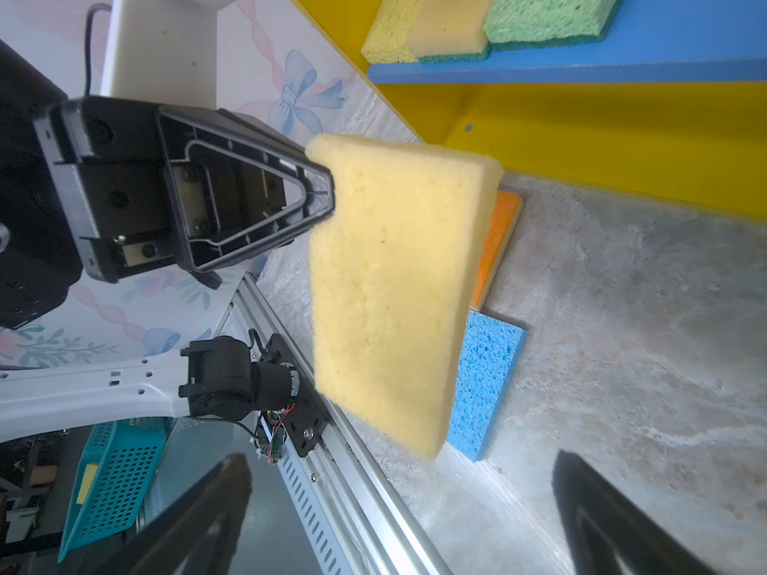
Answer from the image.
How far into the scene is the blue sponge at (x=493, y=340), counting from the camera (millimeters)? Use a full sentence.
The range from the camera to the blue sponge at (x=493, y=340) is 302 mm.
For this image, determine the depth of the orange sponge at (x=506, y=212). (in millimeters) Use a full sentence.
In this image, the depth of the orange sponge at (x=506, y=212) is roughly 319 mm.
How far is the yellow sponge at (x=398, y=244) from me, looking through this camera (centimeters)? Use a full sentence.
The distance between the lens and the yellow sponge at (x=398, y=244) is 11.0 cm.
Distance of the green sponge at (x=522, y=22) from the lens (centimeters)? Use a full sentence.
The depth of the green sponge at (x=522, y=22) is 18.4 cm.
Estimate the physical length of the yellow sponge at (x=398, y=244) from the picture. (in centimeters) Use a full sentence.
From one end to the other, the yellow sponge at (x=398, y=244) is roughly 10.6 cm.
